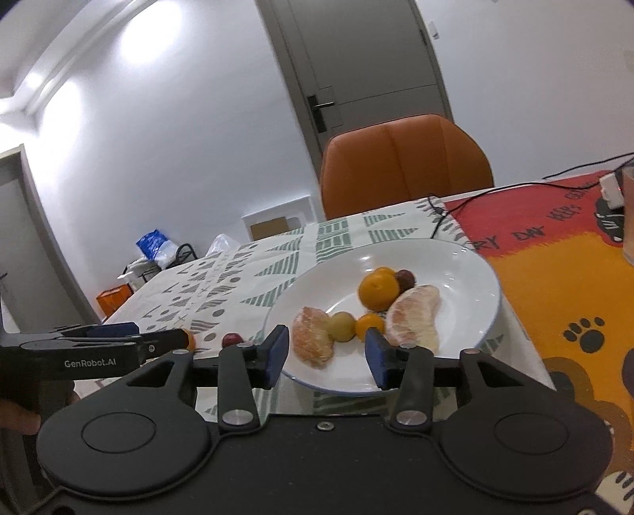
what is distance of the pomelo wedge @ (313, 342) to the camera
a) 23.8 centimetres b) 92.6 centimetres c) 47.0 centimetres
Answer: a
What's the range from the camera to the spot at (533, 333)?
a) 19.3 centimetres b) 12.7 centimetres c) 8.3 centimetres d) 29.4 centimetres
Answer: a
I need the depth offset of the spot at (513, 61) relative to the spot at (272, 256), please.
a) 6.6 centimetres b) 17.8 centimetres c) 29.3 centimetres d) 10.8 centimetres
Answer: b
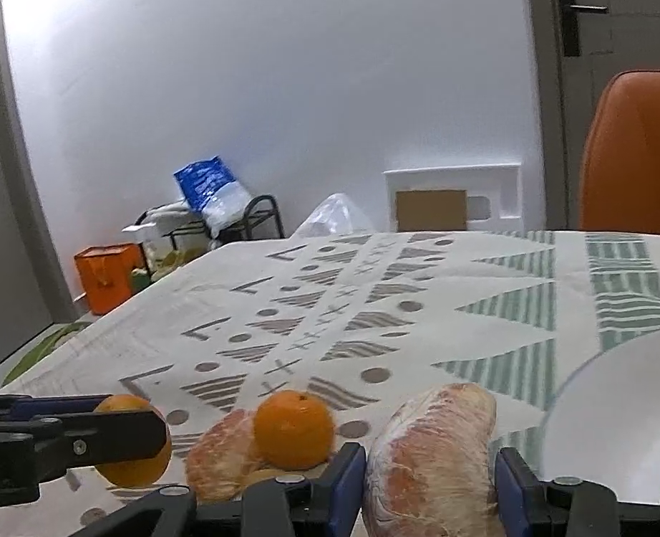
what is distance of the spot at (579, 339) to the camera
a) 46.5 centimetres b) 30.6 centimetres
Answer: b
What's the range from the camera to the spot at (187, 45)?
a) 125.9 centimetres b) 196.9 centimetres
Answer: b
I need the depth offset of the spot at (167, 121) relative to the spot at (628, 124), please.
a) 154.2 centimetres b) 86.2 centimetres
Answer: a
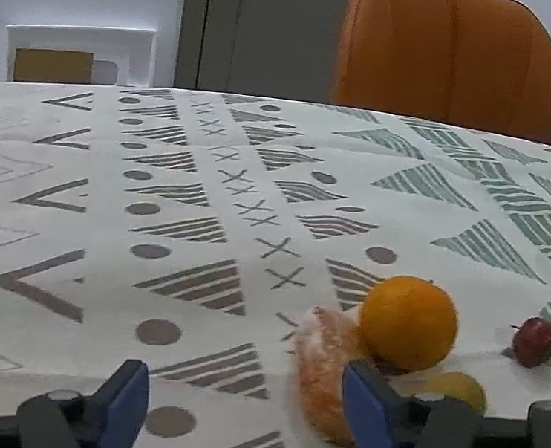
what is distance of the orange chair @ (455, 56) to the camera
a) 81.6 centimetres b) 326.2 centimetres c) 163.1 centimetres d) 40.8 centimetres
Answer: a
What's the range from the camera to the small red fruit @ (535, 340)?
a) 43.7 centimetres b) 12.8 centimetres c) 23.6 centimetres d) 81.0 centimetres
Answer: c
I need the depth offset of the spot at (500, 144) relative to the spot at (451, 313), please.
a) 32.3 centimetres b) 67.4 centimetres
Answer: a
